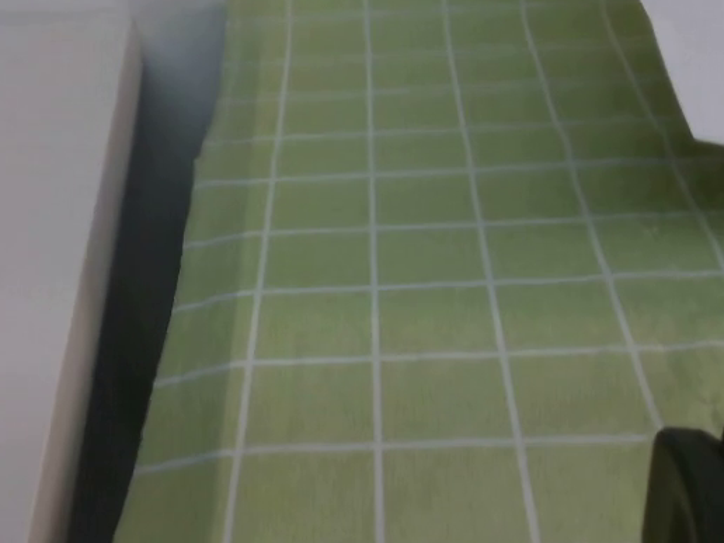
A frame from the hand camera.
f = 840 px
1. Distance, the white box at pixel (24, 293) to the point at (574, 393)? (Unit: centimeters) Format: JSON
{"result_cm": 22.9}
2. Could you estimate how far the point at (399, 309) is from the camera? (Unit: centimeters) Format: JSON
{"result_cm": 33.5}
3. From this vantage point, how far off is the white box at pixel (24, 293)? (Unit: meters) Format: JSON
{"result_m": 0.363}
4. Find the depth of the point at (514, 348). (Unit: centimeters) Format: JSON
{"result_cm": 31.4}
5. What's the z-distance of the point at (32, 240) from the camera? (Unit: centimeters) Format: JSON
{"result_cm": 38.8}
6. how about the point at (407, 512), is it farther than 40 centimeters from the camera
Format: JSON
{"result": false}
